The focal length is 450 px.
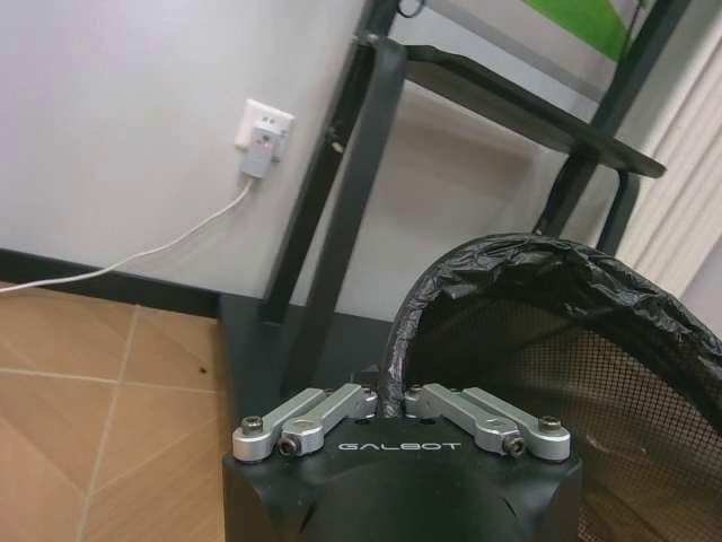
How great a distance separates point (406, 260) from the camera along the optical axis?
1005 millimetres

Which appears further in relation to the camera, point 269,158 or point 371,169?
point 269,158

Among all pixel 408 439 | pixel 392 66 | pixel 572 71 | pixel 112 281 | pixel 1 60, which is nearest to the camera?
pixel 408 439

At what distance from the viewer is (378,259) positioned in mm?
982

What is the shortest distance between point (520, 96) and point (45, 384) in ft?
2.481

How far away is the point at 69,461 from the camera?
525 millimetres

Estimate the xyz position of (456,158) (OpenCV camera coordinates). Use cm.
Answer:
(19.5, -25.0, 93.2)

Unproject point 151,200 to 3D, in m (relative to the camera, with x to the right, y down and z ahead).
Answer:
(-0.380, -0.138, 0.790)

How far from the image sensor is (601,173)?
973 millimetres

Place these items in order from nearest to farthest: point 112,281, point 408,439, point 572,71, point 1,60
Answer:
point 408,439 < point 1,60 < point 112,281 < point 572,71

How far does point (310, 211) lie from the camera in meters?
0.737

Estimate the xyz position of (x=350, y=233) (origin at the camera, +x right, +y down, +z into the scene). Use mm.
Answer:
(-18, -60, 600)

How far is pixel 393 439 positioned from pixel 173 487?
51.1 cm

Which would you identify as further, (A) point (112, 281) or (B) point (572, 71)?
(B) point (572, 71)

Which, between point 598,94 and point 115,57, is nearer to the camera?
point 115,57

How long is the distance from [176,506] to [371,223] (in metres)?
0.616

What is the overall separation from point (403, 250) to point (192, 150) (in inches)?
18.68

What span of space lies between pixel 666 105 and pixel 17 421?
3.928ft

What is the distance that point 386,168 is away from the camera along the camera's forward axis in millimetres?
894

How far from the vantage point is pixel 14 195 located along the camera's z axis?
725 mm

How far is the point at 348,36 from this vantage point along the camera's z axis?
76.7 centimetres

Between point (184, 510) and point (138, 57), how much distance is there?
663mm

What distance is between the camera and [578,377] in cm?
27.2
